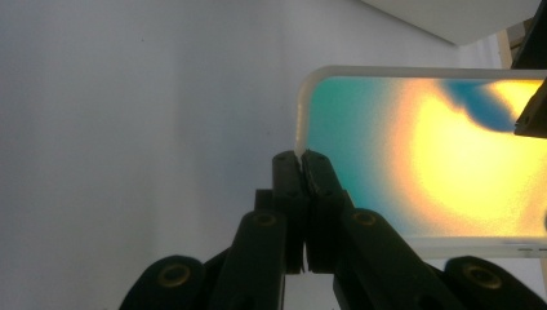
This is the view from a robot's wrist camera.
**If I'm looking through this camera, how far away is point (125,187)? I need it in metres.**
0.141 m.

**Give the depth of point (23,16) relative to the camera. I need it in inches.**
5.2 in.

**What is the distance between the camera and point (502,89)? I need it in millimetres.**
88 mm.

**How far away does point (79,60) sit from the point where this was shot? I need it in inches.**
5.5 in.

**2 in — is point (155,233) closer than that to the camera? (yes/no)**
No.

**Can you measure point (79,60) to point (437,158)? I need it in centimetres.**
16.7 cm.

